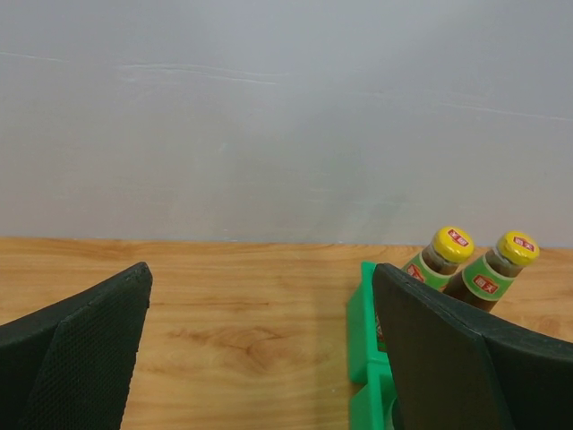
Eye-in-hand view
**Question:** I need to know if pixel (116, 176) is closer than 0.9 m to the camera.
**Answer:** Yes

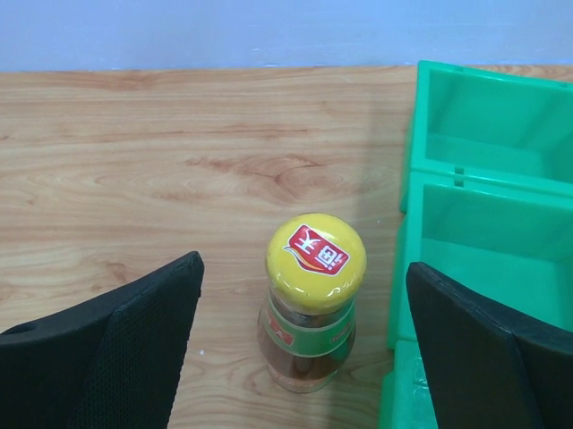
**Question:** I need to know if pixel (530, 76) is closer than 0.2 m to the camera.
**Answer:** No

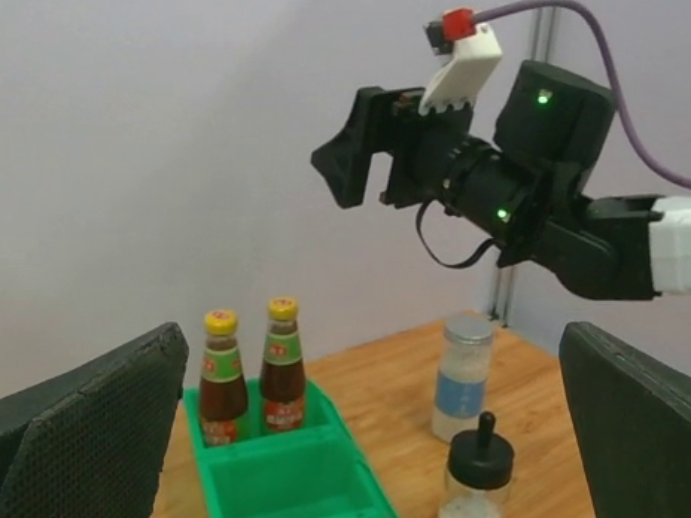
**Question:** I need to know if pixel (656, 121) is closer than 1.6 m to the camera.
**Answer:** Yes

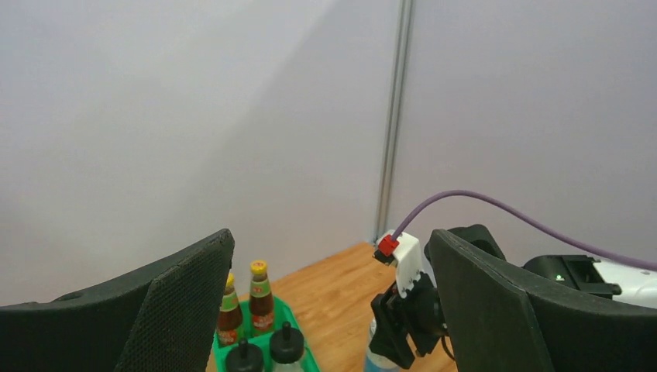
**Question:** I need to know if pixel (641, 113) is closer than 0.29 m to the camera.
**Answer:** No

